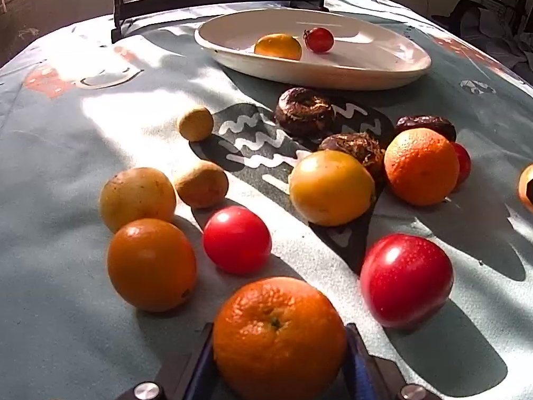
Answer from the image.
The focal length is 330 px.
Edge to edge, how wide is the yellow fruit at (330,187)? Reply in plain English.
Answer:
Probably around 38 mm.
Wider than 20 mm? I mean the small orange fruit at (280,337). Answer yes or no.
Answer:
yes
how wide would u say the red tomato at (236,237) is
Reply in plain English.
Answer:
It measures about 30 mm.
